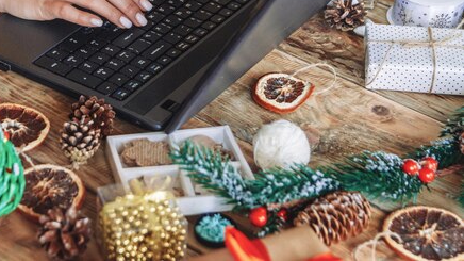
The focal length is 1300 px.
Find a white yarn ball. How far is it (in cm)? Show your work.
Position in the image: (280, 145)
Endpoints: (253, 148), (308, 143)
Size in the image = √((308 − 253)² + (148 − 143)²) = 55 px
Real size ≈ 5.1 cm
Depth = focal length × real size ÷ size in the image = 1300 × 5.1 ÷ 55 = 120.5 cm
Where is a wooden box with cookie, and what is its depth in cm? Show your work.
Position in the image: (161, 165)
Endpoints: (108, 155), (252, 174)
Size in the image = √((252 − 108)² + (174 − 155)²) = 145 px
Real size ≈ 13.7 cm
Depth = focal length × real size ÷ size in the image = 1300 × 13.7 ÷ 145 = 122.8 cm
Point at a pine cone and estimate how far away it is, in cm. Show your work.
Position in the image: (336, 216)
Endpoints: (293, 223), (370, 210)
Size in the image = √((370 − 293)² + (223 − 210)²) = 78 px
Real size ≈ 7.0 cm
Depth = focal length × real size ÷ size in the image = 1300 × 7.0 ÷ 78 = 116.7 cm
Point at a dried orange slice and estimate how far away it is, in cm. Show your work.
Position in the image: (50, 190)
Endpoints: (22, 197), (82, 183)
Size in the image = √((82 − 22)² + (197 − 183)²) = 62 px
Real size ≈ 5.6 cm
Depth = focal length × real size ÷ size in the image = 1300 × 5.6 ÷ 62 = 117.4 cm
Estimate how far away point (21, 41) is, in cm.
137.3
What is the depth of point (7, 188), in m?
1.125
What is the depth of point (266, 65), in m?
1.367
